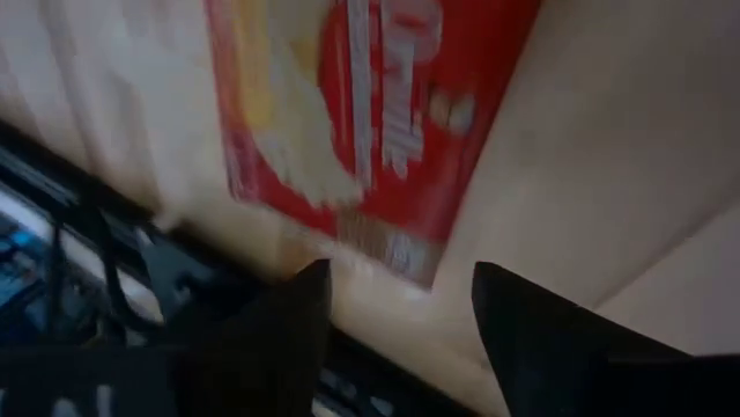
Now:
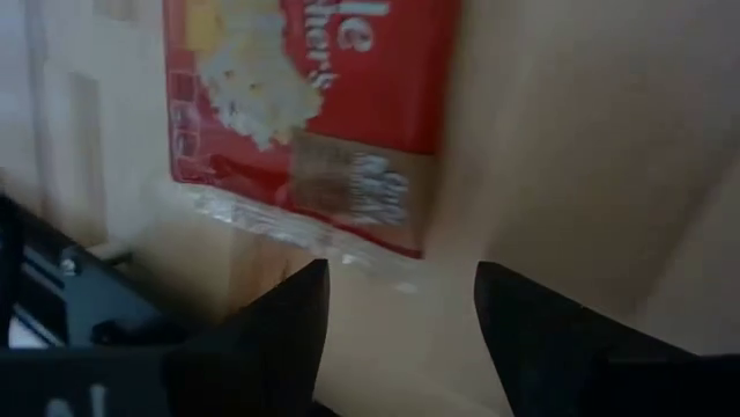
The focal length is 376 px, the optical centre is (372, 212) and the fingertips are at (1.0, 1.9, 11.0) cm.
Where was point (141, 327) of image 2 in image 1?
[210, 283]
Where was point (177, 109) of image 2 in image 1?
[234, 153]
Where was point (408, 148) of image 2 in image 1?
[428, 237]
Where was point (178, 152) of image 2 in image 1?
[236, 184]
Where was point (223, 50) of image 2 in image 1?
[278, 135]
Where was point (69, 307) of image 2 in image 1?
[149, 266]
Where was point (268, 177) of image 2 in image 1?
[317, 221]
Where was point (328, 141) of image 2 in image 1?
[368, 219]
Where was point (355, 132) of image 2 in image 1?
[389, 218]
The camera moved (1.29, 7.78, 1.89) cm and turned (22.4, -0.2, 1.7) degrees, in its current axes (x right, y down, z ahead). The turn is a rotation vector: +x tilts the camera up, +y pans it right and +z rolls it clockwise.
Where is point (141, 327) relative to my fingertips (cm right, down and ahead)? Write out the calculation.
Same point in image 1: (210, 283)
Lens distortion: small
Without the rotation = (210, 283) rotated by (-22.4, 0.2, -1.7) degrees = (188, 463)
Disparity in y = 463 - 327 = 136 px
Pixels from centre = 463 - 212 = 251 px
Depth = (focal length × move down - pixels from centre × move ahead) / disparity = (376 × 7.78 - 251 × 1.89) / 136 = (2925.28 - 474.39) / 136 = 2450.89 / 136 = 18.0 cm
Right of the camera ≈ -11.2 cm
Down from the camera ≈ 5.6 cm
From the fingertips = (right, down, depth) - fingertips = (-11.2, 5.6, 18.0) - (1.0, 1.9, 11.0) = (-12.2, 3.7, 7.0) cm
Between the fingers? no
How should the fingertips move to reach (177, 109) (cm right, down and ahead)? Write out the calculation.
Same point in image 1: (234, 153)
Lens distortion: small
Without the rotation = (234, 153) rotated by (-22.4, 0.2, -1.7) degrees = (234, 306)
Disparity in y = 306 - 109 = 197 px
Pixels from centre = 306 - 212 = 94 px
Depth = (focal length × move down - pixels from centre × move ahead) / disparity = (376 × 7.78 - 94 × 1.89) / 197 = (2925.28 - 177.66) / 197 = 2747.62 / 197 = 13.9 cm
Right of the camera = (x - centre x) × depth / focal length = (177 - 372) × 13.9 / 376 = -7.2 cm
Down from the camera = (y - centre y) × depth / focal length = (109 - 212) × 13.9 / 376 = -3.8 cm
From the fingertips = (right, down, depth) - fingertips = (-7.2, -3.8, 13.9) - (1.0, 1.9, 11.0) = (-8.2, -5.7, 2.9) cm
Between the fingers? no
